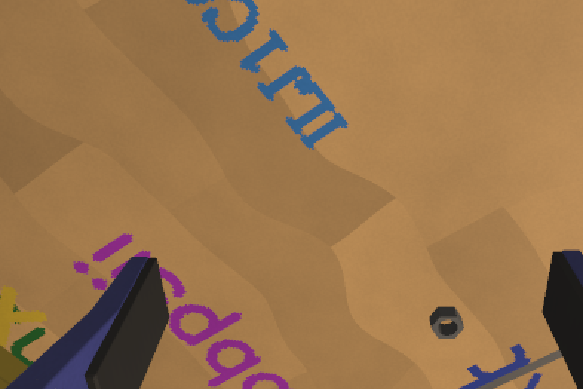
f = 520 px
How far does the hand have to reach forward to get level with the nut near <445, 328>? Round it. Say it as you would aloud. two centimetres
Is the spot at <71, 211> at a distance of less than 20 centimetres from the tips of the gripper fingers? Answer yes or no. yes
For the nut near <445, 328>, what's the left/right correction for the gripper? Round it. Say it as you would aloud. right: three centimetres
